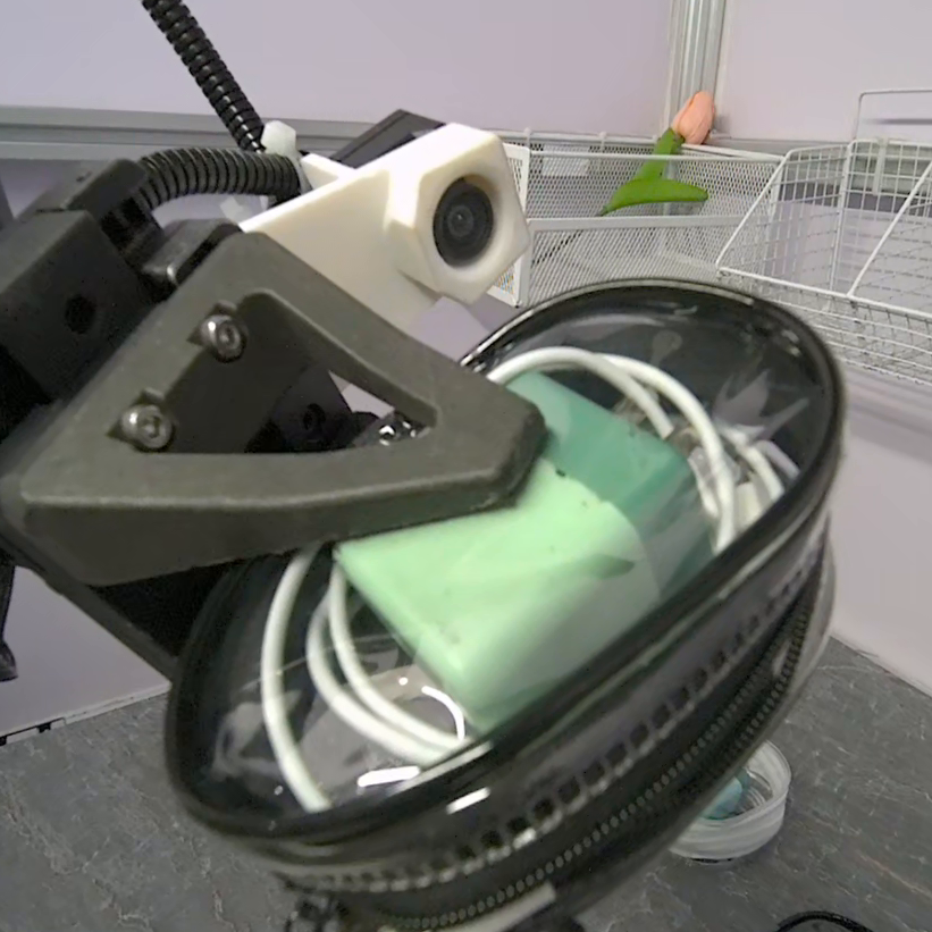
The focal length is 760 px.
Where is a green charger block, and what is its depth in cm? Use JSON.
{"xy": [505, 593], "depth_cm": 9.8}
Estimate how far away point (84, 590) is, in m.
0.12
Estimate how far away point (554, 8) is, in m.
0.66
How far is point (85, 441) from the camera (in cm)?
11.6
